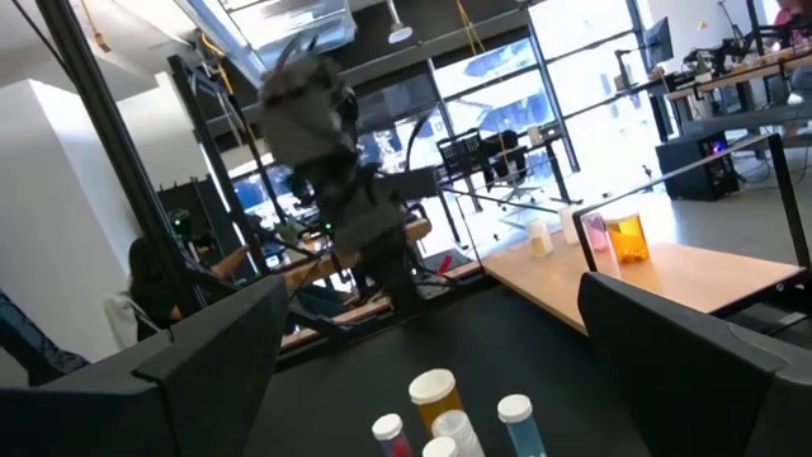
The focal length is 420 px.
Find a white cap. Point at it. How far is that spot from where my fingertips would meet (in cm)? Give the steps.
Where the fingertips would meet: at (446, 299), depth ≈ 10.9 cm
White cap: at (514, 408), depth ≈ 31.8 cm
Ahead = object depth - fingertip depth = 31.8 - 10.9 = 20.9 cm
Right of the fingertips ≈ 7.3 cm
Down from the fingertips ≈ 12.0 cm
Straight-line distance = sqrt(ahead^2 + right^2 + down^2) = sqrt(20.9^2 + 7.3^2 + 12.0^2) = 25.2 cm
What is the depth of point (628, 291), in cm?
9.1
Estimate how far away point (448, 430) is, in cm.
32.9
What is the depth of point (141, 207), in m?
0.666
